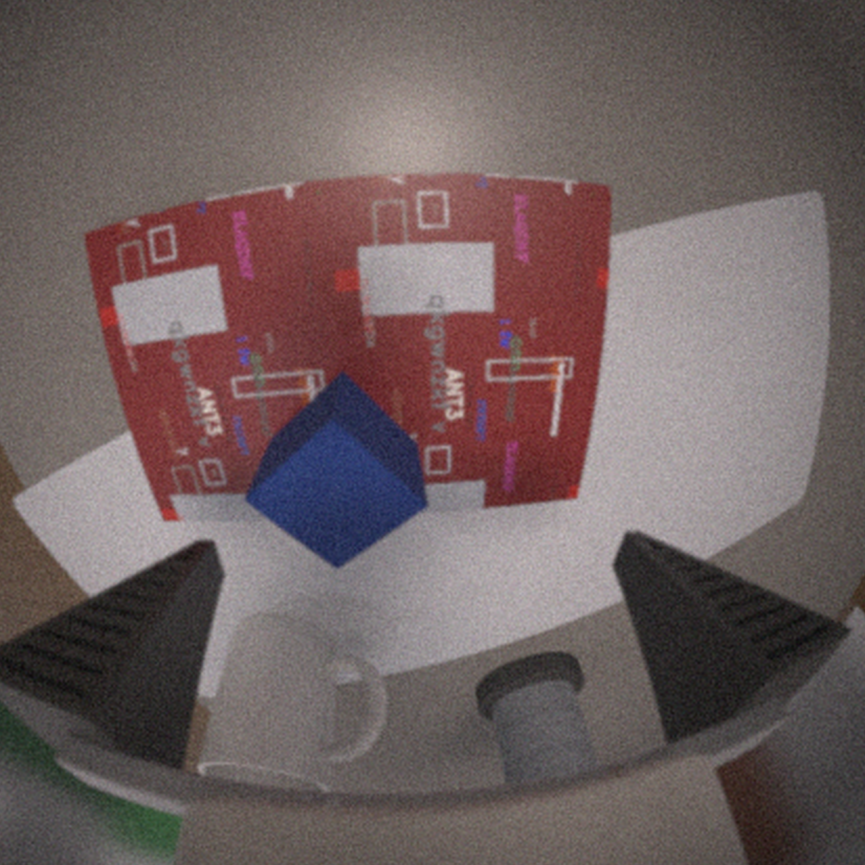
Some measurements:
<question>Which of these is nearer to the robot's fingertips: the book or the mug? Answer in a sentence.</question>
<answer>That's the book.</answer>
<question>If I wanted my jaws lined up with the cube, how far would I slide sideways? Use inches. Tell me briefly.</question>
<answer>Just about 0.9 in to the left.</answer>
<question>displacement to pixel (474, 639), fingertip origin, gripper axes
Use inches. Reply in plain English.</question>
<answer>To get to pixel (474, 639): 2.1 in to the right, 6.8 in down and 3.9 in forward.</answer>
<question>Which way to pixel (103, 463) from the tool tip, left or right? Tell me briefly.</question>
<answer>Left, I think.</answer>
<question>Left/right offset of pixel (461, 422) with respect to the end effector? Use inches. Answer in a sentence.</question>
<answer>It's 0.9 in to the right.</answer>
